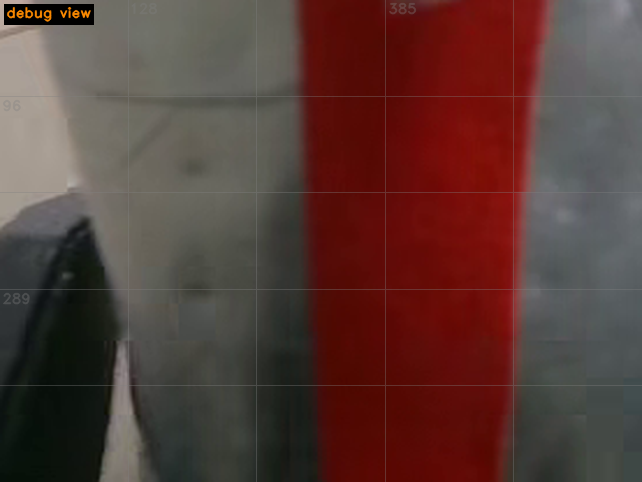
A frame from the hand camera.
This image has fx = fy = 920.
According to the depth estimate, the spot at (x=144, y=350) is 62 mm from the camera.
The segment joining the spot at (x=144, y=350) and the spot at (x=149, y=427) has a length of 7 mm.
